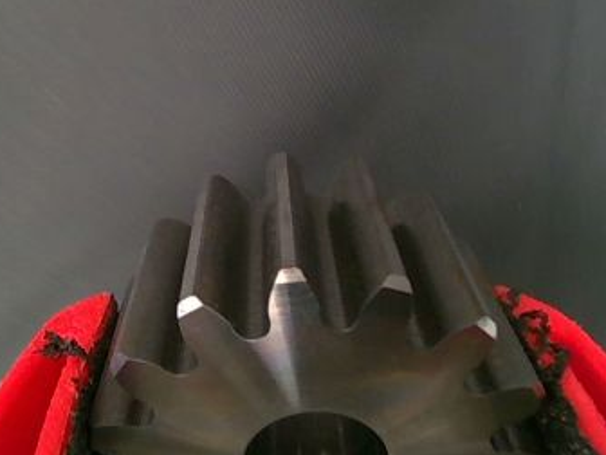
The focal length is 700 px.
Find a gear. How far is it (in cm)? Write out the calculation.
Location: (318, 374)
Edges: (109, 363), (529, 363)
Span in the image = 529 − 109 = 420 px
Actual span ≈ 4.5 cm
Depth = focal length × actual span ÷ span in the image = 700 × 4.5 ÷ 420 = 7.5 cm
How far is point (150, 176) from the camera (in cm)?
16.3
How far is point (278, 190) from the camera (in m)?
0.083
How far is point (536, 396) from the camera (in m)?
0.073
